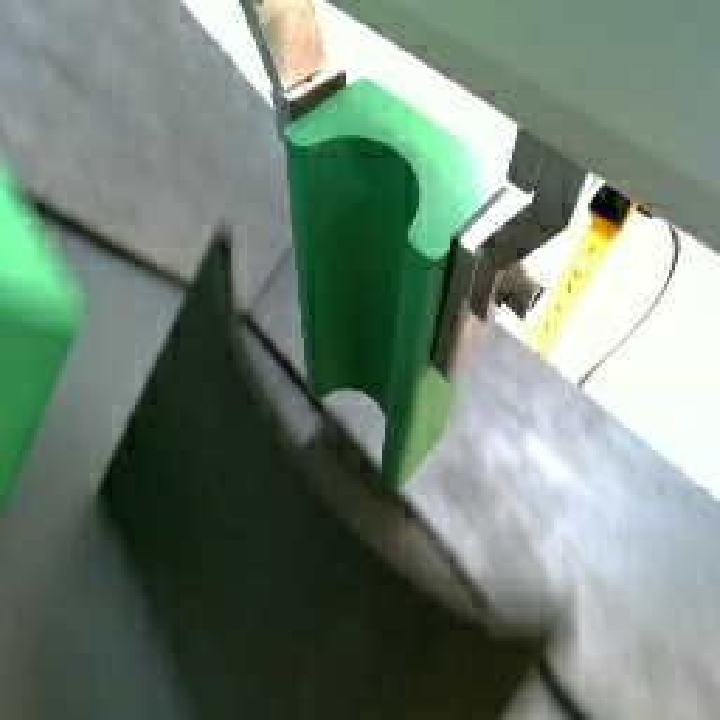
**Question:** Which has the larger depth value, the spot at (561,91) or the spot at (333,175)?
[A] the spot at (561,91) [B] the spot at (333,175)
**Answer:** [B] the spot at (333,175)

**Question:** Need to know how much deeper the spot at (80,487) is than the spot at (229,490).
[A] 0.5 cm [B] 2.1 cm [C] 1.0 cm [D] 0.2 cm
**Answer:** [B] 2.1 cm

**Question:** Pick the farther one: the spot at (251,130) or the spot at (156,589).
[A] the spot at (156,589) [B] the spot at (251,130)
**Answer:** [B] the spot at (251,130)

**Question:** How far into the scene is the spot at (558,403), counting from the camera?
[A] 70.1 cm [B] 39.1 cm [C] 125.6 cm
**Answer:** [B] 39.1 cm

